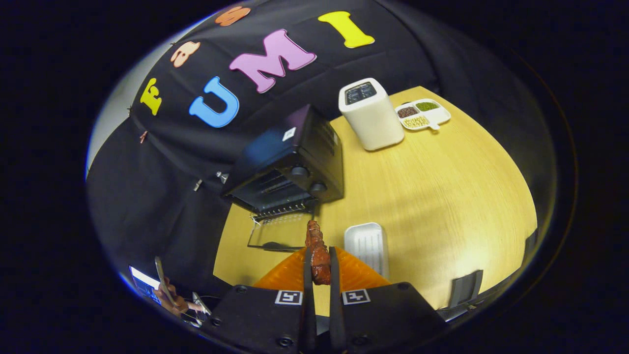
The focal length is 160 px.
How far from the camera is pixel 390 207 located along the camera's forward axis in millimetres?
297

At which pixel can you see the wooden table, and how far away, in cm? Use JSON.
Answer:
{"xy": [442, 196], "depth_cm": 23.6}

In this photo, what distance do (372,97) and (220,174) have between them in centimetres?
74.0

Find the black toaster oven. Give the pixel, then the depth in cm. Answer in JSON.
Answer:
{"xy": [290, 167], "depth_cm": 29.3}

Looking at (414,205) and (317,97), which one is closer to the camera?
(414,205)

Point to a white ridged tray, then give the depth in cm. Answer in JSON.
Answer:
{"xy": [366, 243], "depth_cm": 25.5}

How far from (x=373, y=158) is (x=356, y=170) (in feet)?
0.189

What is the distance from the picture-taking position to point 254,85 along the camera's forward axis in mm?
580

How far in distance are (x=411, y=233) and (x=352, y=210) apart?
146 millimetres

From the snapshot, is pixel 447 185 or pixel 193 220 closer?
pixel 447 185

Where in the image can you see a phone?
(164, 290)

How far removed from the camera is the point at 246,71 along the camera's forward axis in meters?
0.508

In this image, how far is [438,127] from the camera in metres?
0.298

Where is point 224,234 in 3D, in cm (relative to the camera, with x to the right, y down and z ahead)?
(-48.8, 29.8, 68.4)

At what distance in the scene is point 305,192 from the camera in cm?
43.5

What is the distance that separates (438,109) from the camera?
0.314m

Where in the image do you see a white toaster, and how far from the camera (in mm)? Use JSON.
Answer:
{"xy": [371, 115], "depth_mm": 302}

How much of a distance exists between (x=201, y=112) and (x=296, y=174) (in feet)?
2.779

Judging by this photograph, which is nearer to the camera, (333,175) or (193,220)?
(333,175)

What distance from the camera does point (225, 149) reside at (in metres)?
0.841

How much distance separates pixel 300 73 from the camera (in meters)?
0.550

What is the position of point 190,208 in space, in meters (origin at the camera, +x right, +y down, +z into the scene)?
(-0.918, 0.205, 0.858)
